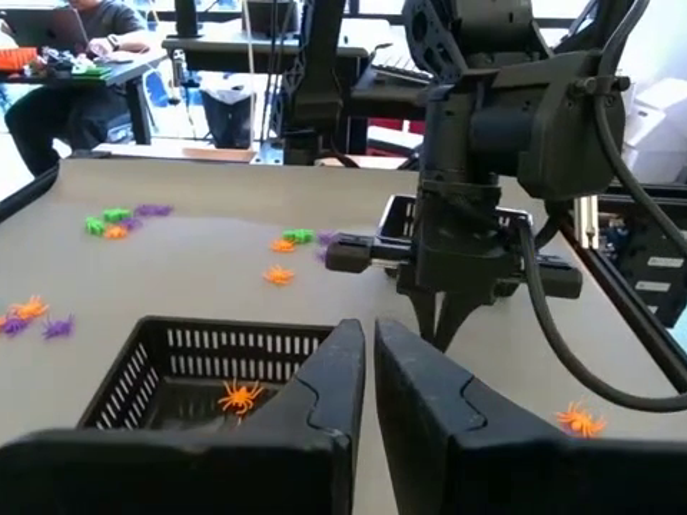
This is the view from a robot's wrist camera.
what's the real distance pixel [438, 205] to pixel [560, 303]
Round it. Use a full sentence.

The vector from pixel [438, 205] to pixel [560, 303] has a length of 24 centimeters.

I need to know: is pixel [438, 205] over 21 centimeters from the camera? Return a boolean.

True

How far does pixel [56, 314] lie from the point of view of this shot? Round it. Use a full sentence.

Seen from the camera, pixel [56, 314] lies at a depth of 41 centimeters.

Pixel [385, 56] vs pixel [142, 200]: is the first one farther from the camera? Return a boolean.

True

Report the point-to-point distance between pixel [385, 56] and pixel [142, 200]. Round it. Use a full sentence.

In the real scene, pixel [385, 56] and pixel [142, 200] are separated by 71 centimeters, point to point.

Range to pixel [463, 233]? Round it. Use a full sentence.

The photo places pixel [463, 233] at a depth of 29 centimeters.

